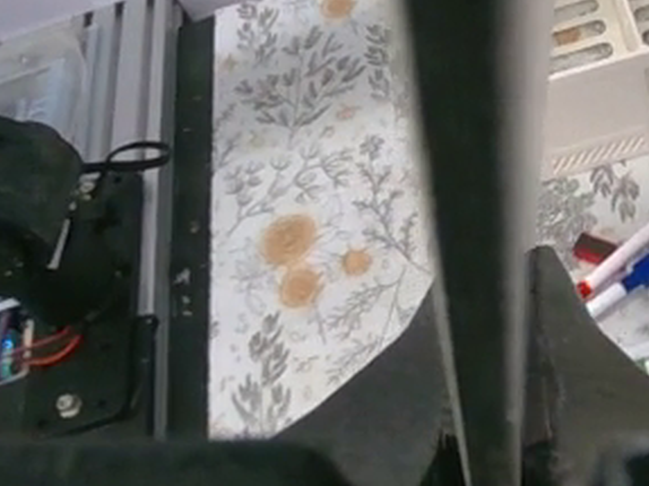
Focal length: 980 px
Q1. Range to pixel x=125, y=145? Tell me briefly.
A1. It's 0.776 meters away.

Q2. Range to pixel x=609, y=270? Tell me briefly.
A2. It's 0.538 meters away.

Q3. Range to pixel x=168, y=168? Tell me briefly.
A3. It's 0.752 meters away.

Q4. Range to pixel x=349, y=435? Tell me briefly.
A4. It's 0.080 meters away.

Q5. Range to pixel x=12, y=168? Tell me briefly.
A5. It's 0.593 meters away.

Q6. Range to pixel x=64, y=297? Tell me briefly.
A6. It's 0.651 meters away.

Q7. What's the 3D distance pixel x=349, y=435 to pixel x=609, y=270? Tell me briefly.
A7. About 0.484 meters apart.

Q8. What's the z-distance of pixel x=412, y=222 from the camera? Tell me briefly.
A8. Estimated at 0.633 meters.

